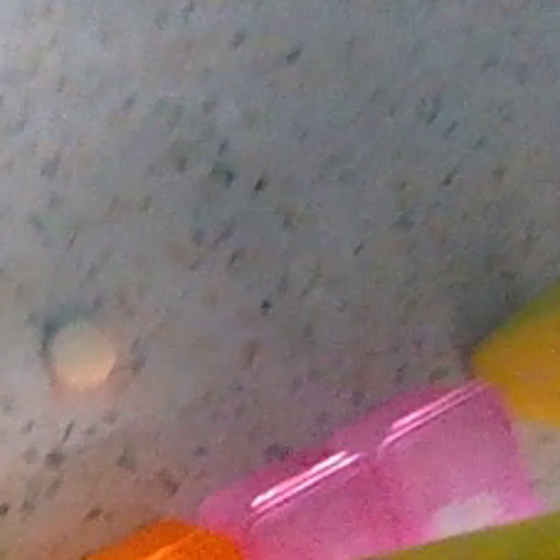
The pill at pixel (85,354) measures 1.2 centimetres across.
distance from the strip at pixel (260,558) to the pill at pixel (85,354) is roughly 4.4 centimetres
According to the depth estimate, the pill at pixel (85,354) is 15.8 centimetres from the camera.
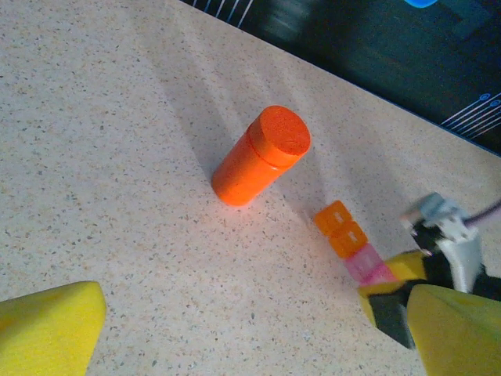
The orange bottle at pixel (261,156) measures 4.8 centimetres across.
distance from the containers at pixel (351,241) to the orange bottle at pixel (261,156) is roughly 15.3 centimetres
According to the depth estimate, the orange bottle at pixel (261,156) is 25.3 centimetres from the camera.
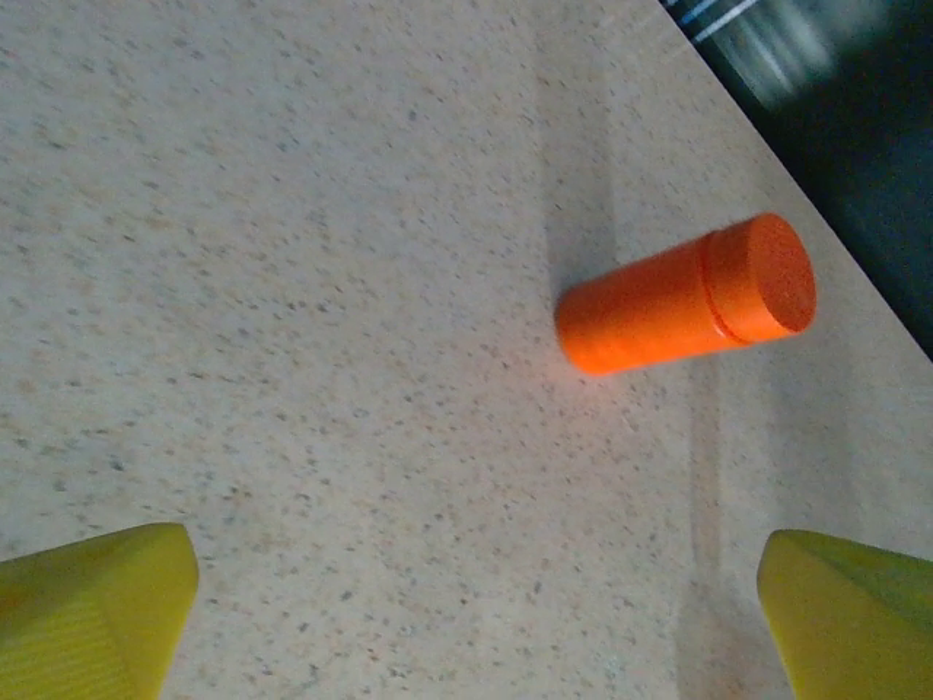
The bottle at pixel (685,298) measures 4.8 centimetres across.
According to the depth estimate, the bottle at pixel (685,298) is 23.5 centimetres from the camera.
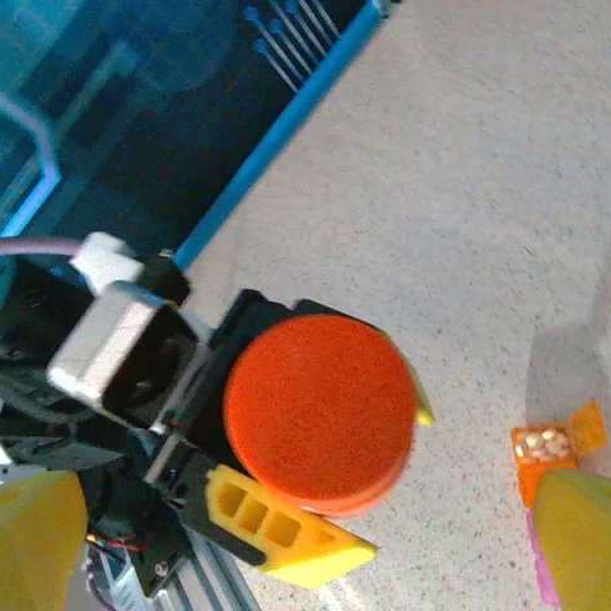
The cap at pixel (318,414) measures 5.0 centimetres across.
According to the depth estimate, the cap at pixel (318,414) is 12.9 centimetres from the camera.
